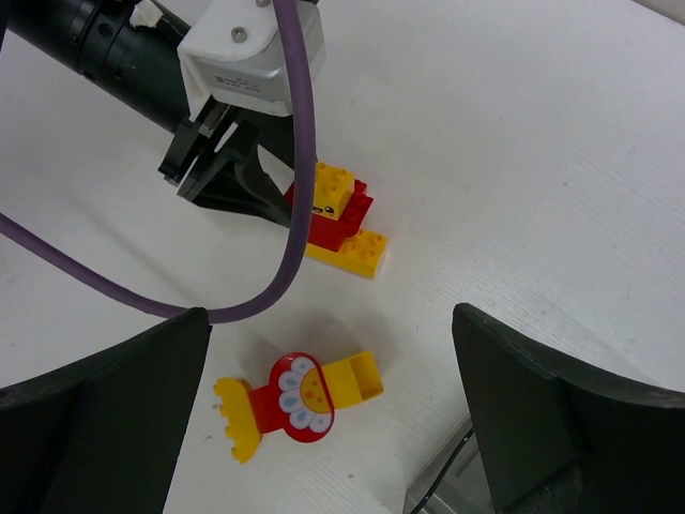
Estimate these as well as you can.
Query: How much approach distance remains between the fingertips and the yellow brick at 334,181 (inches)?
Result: 5.9 in
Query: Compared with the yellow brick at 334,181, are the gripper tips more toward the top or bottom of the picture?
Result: Bottom
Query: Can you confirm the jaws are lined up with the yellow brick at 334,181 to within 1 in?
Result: No
